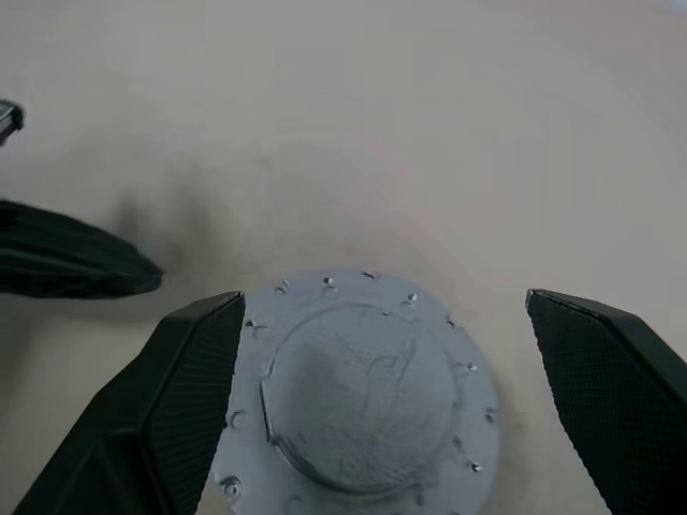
The camera's distance to the lid located at (361,386) comes out to 116 mm.
From where the picture was taken, the spot at pixel (604,458) is about 72 mm away.
Of the spot at pixel (403,266) and the spot at pixel (442,371), the camera is closer to the spot at pixel (442,371).
The depth gap between the spot at pixel (564,299) and the farther spot at pixel (18,261) is 69 mm.
The estimated depth of the spot at pixel (274,394) from the camera is 115 mm.
The estimated depth of the spot at pixel (273,201) from the camera is 243 mm.
The 3D distance between the spot at pixel (403,266) and the lid located at (361,386) comes to 105 mm.
